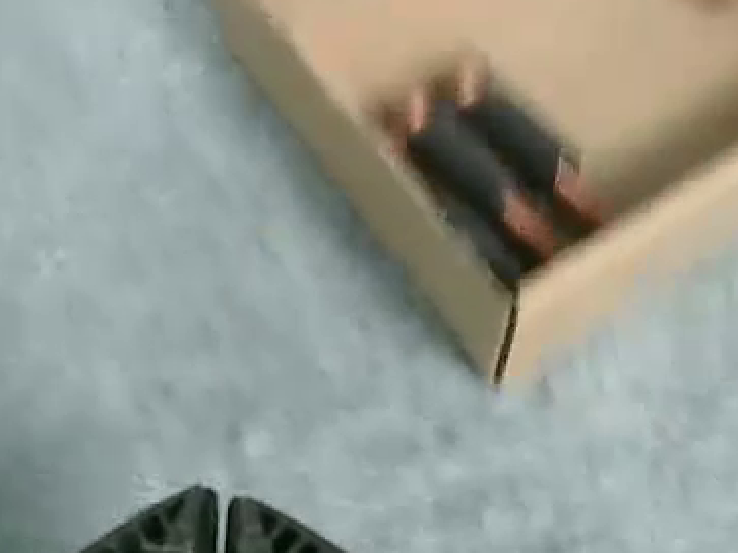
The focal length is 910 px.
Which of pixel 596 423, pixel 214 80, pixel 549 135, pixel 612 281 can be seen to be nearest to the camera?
pixel 612 281

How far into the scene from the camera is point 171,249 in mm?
281

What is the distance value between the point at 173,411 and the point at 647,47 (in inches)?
7.27

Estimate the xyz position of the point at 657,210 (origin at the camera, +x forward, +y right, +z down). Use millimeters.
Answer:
(219, 66, -15)

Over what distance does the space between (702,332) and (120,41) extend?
0.208m

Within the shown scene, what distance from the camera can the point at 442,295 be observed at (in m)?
0.261

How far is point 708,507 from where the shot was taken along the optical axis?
242 millimetres

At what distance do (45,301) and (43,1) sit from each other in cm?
11.8

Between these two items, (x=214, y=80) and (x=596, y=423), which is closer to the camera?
(x=596, y=423)

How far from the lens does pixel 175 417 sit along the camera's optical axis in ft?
0.846

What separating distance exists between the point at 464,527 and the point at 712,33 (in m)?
0.173

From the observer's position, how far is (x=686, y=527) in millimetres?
240

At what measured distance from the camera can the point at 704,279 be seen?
0.884 ft

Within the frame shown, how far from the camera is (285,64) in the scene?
0.895 feet

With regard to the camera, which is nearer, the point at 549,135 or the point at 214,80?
the point at 549,135

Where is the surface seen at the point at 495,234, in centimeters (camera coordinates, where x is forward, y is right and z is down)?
(26.6, 3.6, -1.2)

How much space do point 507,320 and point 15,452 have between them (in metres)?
0.144

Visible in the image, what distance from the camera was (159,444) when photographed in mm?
255

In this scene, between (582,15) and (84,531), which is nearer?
(84,531)

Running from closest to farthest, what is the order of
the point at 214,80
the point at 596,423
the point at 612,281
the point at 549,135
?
the point at 612,281, the point at 596,423, the point at 549,135, the point at 214,80

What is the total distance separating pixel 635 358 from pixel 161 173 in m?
0.154

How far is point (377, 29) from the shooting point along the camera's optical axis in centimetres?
31.0

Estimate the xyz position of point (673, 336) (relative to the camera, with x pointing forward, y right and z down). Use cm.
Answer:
(26.3, 8.4, 1.7)
